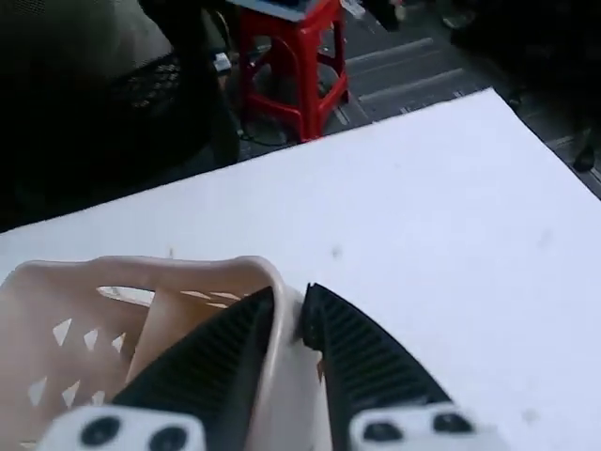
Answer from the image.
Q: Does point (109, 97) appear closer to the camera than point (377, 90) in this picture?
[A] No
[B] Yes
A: B
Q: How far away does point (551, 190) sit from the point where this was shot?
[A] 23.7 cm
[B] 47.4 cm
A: B
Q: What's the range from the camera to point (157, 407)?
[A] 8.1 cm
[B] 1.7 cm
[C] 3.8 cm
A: A
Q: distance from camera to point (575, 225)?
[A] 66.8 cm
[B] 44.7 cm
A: B
